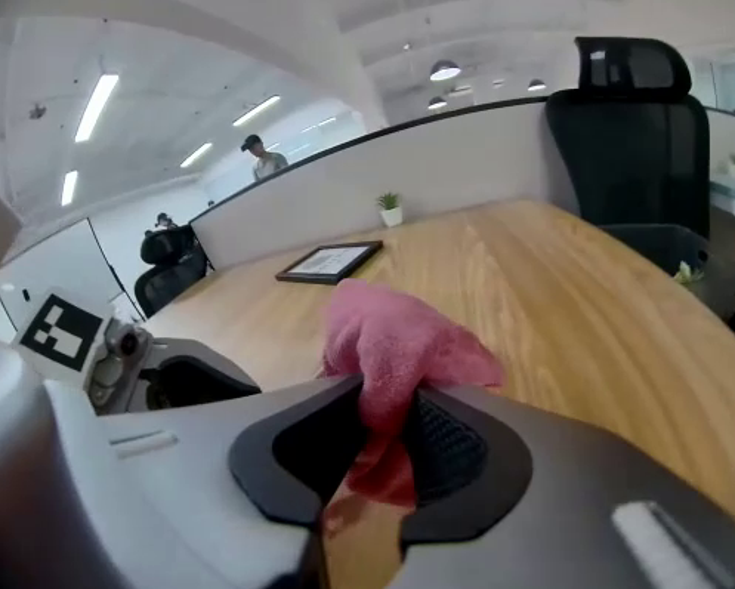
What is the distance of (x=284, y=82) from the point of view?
3087 mm

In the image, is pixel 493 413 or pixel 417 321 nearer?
pixel 493 413

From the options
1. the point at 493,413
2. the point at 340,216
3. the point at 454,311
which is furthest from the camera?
the point at 340,216

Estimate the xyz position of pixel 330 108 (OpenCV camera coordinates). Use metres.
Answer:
(-0.873, -3.939, 3.872)

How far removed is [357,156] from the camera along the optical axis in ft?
1.754

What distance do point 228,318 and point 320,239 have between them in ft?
1.243

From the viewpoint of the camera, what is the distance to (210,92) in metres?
2.869

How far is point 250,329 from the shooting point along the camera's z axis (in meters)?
0.353

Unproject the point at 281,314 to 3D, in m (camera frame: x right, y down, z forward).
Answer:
(-0.140, 0.034, 0.360)

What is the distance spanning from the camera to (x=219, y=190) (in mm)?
5208

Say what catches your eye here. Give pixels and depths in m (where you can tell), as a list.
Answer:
- black office chair (626, 153)
- cloth (401, 345): 0.101 m

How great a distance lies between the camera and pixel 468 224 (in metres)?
0.434

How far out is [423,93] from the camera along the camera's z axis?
14.009 feet

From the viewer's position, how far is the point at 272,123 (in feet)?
13.617

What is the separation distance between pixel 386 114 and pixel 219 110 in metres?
4.048

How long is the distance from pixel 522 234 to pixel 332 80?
3547mm

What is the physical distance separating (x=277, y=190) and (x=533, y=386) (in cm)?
75.8

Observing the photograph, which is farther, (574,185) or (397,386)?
(574,185)
